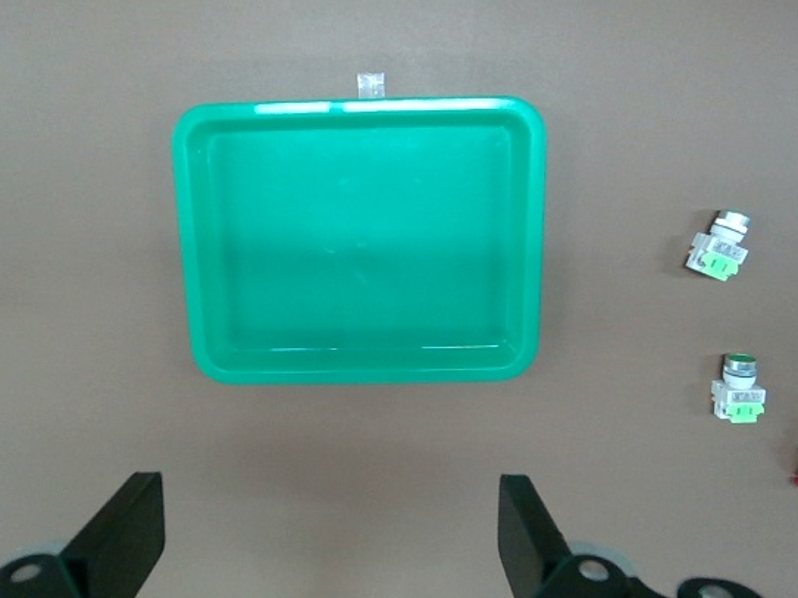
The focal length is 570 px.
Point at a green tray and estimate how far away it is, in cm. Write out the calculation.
Position in the image: (357, 244)
Edges: (179, 232), (544, 227)
Apparent span = √((544 − 179)² + (232 − 227)²) = 365 px
Actual span ≈ 33.1 cm
Depth = focal length × actual span ÷ apparent span = 570 × 33.1 ÷ 365 = 51.7 cm
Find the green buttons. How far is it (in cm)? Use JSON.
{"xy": [717, 247], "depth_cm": 52.3}
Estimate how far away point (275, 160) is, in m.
0.535
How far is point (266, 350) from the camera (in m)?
0.575
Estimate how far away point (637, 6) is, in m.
0.501
